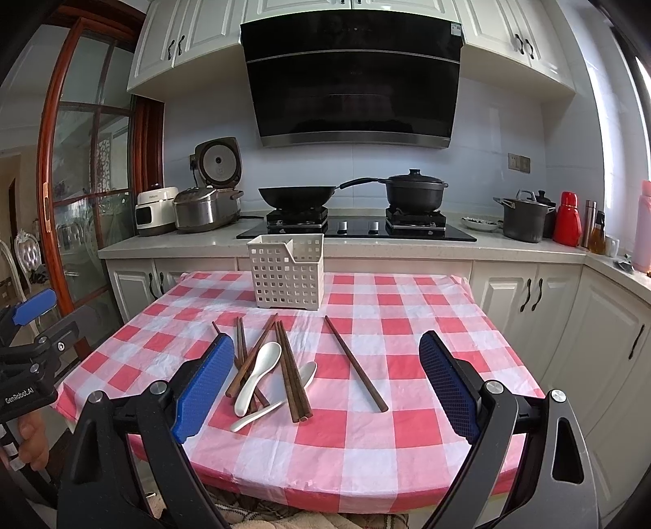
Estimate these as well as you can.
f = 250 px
(1) How far from pixel (x=475, y=448) is the red-and-white checked table at (x=366, y=440)? Give it in cm. Digits only.
Solution: 24
(2) Can you tell how far the white perforated plastic basket at (x=287, y=271) is from the camera? Give it in cm. Digits only.
Solution: 50
(3) Less than 10 centimeters from the camera: is that where the red-and-white checked table at (x=366, y=440) is? (Y/N)
Solution: N
